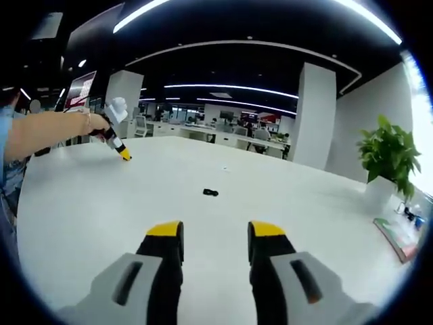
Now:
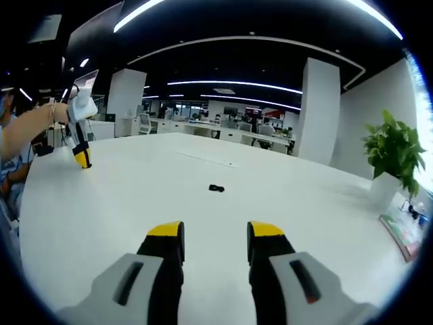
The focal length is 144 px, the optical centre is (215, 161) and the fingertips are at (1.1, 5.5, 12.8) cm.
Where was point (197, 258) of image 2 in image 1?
[196, 259]
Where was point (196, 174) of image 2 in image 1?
[192, 178]
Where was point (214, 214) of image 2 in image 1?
[209, 217]
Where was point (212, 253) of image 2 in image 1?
[208, 254]
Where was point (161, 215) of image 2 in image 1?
[158, 217]
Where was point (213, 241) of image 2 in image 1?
[209, 243]
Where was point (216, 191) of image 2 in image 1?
[210, 195]
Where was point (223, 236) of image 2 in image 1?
[218, 238]
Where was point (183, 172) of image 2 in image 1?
[178, 176]
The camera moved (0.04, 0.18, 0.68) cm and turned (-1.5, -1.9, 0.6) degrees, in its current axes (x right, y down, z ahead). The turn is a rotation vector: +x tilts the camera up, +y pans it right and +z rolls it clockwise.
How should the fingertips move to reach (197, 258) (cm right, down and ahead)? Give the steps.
Match in image 1: (196, 259)
Lens distortion: too large to triangulate
Estimated depth ≈ 13.3 cm
Right of the camera ≈ -1.9 cm
Down from the camera ≈ 10.8 cm
From the fingertips = (right, down, depth) − fingertips = (-1.9, 10.8, 13.3) − (1.1, 5.5, 12.8) = (-3.0, 5.3, 0.5) cm
Is that point where the fingertips would close? no
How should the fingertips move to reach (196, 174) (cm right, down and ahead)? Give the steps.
Match in image 1: (192, 178)
Lens distortion: small
Without the rotation = (192, 178) rotated by (1.5, 1.9, -0.6) degrees = (197, 174)
Parallax in x = 197 − 196 = 1 px, too small to triangulate
Estimated depth ≈ 37.3 cm
Right of the camera ≈ -4.9 cm
Down from the camera ≈ 3.2 cm
From the fingertips = (right, down, depth) − fingertips = (-4.9, 3.2, 37.3) − (1.1, 5.5, 12.8) = (-6.0, -2.3, 24.5) cm
Is that point where the fingertips would close? no
